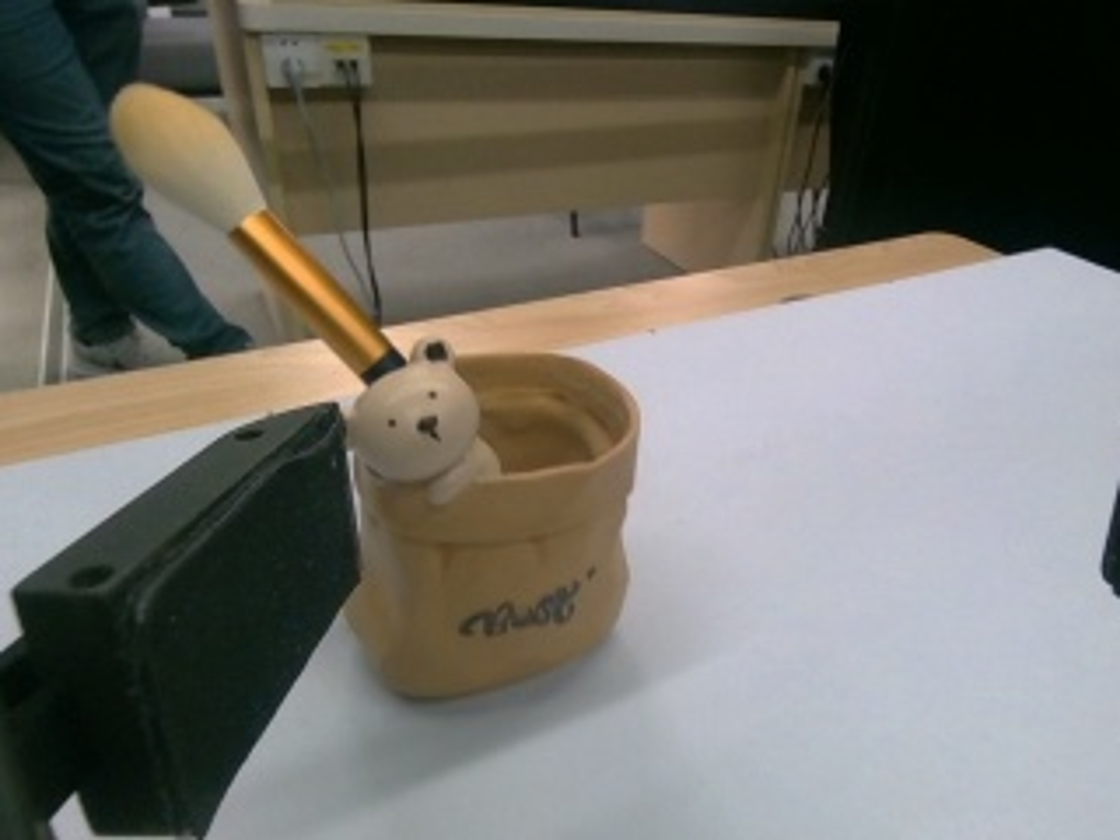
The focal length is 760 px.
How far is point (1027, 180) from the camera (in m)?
1.088
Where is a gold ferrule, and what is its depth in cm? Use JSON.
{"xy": [299, 274], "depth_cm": 19.8}
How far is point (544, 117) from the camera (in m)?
1.568
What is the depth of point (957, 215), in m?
1.240
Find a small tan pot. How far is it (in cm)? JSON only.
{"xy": [488, 596], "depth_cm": 19.7}
